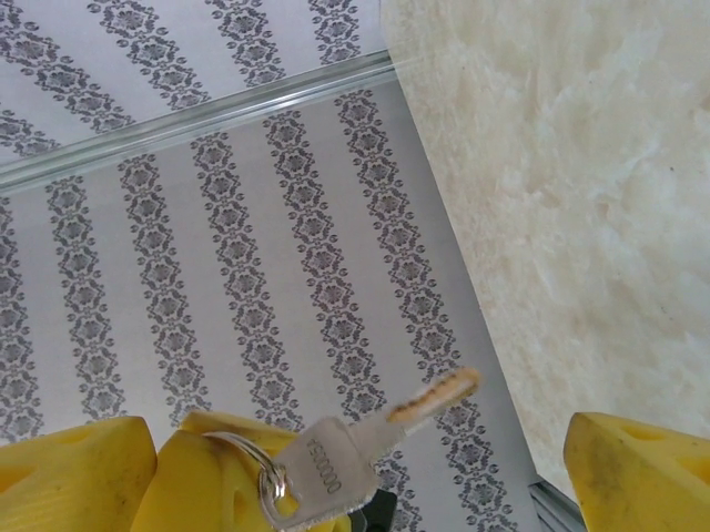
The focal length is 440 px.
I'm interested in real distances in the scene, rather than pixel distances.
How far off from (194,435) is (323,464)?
30mm

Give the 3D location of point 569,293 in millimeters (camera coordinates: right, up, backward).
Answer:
(166, -17, -337)

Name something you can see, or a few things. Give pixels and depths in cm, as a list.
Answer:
- key (334, 464): 10.1 cm

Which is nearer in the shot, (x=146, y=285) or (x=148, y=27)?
(x=148, y=27)

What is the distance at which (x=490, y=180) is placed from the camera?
429mm

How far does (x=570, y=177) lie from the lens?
28.7 cm

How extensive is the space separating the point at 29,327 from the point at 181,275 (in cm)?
27.3

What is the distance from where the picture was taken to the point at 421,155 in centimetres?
75.0

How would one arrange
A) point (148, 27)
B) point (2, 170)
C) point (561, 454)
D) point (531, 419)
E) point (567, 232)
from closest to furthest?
point (567, 232)
point (561, 454)
point (531, 419)
point (148, 27)
point (2, 170)

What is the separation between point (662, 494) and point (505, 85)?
0.335 metres

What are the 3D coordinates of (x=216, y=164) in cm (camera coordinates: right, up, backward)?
(-24.4, 18.7, -76.6)

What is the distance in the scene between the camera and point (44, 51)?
0.566m

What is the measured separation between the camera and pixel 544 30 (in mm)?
267

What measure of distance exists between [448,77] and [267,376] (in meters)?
0.504

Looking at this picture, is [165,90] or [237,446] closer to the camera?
[237,446]

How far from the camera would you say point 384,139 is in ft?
2.492

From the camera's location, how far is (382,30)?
2.259ft

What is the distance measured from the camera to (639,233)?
0.236 m
